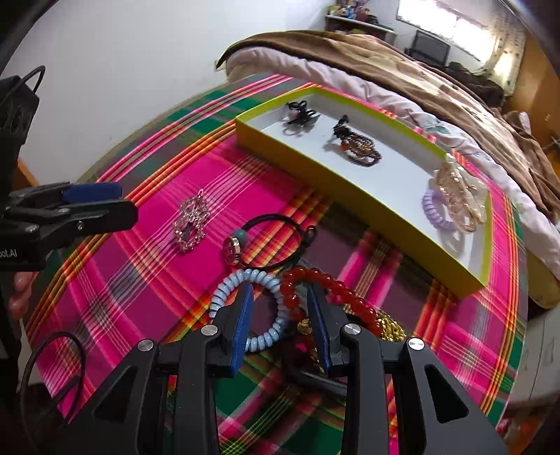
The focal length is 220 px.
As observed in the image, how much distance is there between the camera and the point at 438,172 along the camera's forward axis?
0.617 ft

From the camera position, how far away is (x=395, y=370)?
0.211 feet

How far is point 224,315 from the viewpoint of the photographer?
0.09 metres

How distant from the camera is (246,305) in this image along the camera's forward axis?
9.6 cm

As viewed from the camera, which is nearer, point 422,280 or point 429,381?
point 429,381

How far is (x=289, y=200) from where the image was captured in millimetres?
182

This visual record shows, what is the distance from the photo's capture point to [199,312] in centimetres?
13.3

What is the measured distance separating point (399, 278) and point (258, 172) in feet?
0.51

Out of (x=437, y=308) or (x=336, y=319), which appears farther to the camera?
(x=437, y=308)

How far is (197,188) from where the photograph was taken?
188 millimetres

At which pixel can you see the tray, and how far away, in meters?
(403, 167), 0.210 meters

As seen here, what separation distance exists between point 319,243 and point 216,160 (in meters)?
0.14

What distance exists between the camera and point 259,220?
0.17 metres

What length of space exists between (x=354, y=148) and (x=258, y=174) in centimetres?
10.5

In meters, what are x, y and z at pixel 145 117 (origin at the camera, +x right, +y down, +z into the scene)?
(-0.822, -0.725, 0.993)

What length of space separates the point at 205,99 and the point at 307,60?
18.48 inches

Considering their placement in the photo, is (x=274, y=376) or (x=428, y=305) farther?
(x=428, y=305)

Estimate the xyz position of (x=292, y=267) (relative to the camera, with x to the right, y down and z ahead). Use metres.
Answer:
(0.010, 0.023, 0.151)
